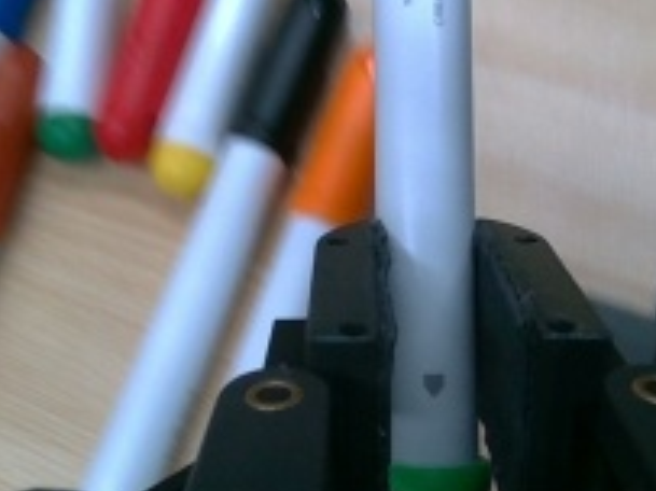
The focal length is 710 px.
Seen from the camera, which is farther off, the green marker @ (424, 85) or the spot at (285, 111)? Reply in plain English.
The spot at (285, 111) lies farther out.
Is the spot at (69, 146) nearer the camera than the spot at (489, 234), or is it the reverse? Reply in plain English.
The spot at (489, 234) is the nearer one.
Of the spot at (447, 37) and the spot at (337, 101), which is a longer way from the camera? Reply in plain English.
The spot at (337, 101) lies farther out.
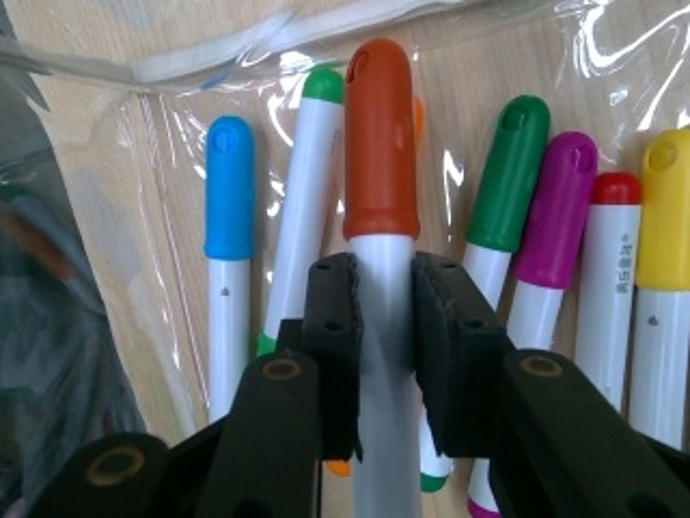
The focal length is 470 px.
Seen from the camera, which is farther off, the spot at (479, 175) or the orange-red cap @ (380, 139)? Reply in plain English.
The spot at (479, 175) lies farther out.
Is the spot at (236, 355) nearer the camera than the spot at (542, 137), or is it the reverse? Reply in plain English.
The spot at (542, 137) is the nearer one.
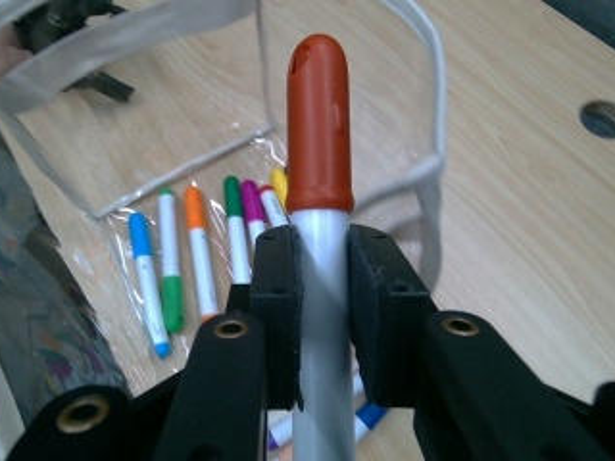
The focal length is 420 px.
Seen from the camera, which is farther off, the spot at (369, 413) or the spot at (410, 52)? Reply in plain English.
The spot at (410, 52) lies farther out.
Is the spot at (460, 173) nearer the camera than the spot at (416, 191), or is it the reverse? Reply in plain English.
The spot at (416, 191) is the nearer one.
